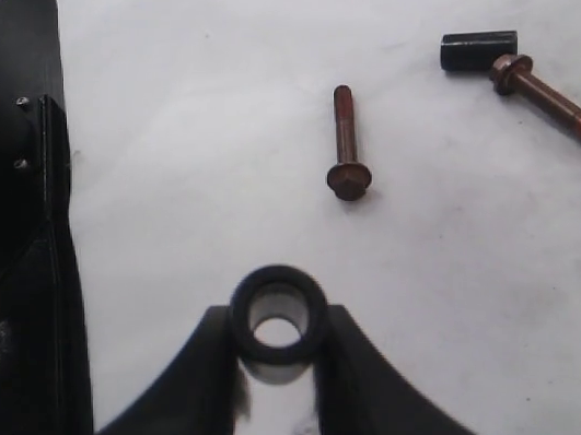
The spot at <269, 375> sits 10.5 cm from the camera.
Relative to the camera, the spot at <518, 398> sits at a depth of 18.3 cm.
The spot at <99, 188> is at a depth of 31.6 cm.
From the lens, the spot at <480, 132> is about 25.0 cm away.
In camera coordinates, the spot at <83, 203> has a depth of 31.2 cm.
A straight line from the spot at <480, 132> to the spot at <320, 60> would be 11.3 cm long.
